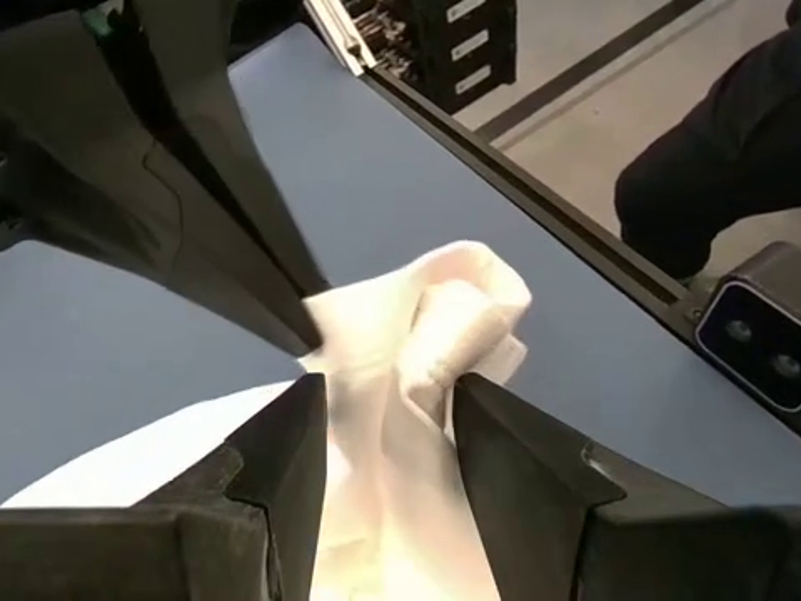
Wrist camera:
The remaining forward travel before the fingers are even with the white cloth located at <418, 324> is 0.5 in.
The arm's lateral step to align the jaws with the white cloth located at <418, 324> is 0.3 in right.
